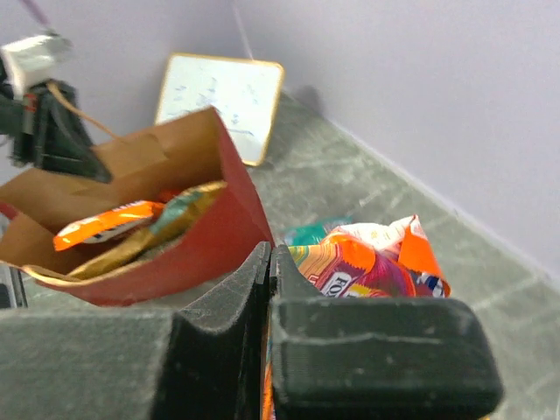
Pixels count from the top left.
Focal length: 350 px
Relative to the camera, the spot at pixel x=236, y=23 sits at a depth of 85.0cm.
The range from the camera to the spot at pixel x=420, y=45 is 45.7cm.
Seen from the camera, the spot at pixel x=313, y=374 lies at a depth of 3.0cm.
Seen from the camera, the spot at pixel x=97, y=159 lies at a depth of 43.6cm.
